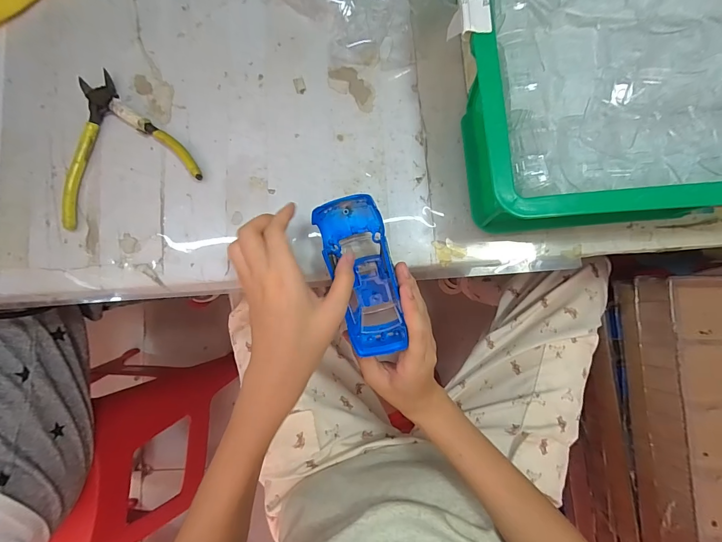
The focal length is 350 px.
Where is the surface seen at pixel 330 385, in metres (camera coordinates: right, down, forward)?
(-0.046, 0.170, 0.513)

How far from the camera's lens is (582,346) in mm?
492

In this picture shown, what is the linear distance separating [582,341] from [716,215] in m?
0.24

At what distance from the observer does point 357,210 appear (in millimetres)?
286

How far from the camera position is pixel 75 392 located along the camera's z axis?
51.1 centimetres

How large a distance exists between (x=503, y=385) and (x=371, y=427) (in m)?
0.20

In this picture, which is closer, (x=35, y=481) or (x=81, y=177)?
(x=81, y=177)

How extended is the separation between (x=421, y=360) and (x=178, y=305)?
3.551 ft

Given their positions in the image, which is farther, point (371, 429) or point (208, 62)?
point (371, 429)

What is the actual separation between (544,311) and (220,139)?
0.48 metres

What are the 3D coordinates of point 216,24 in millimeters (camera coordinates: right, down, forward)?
(-145, -248, 348)

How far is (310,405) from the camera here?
478mm

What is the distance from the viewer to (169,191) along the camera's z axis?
328mm

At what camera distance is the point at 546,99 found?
303 mm

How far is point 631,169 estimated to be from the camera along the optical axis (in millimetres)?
287

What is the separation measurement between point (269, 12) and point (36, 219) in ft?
1.00

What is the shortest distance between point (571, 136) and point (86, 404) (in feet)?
2.39

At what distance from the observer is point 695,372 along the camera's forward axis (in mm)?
490

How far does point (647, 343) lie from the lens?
0.46 meters

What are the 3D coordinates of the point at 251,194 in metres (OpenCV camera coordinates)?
(-0.103, -0.073, 0.326)

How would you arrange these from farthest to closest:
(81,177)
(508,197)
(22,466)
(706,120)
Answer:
(22,466), (81,177), (706,120), (508,197)

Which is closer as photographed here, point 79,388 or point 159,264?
point 159,264

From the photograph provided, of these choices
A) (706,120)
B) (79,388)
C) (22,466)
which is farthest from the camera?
(79,388)
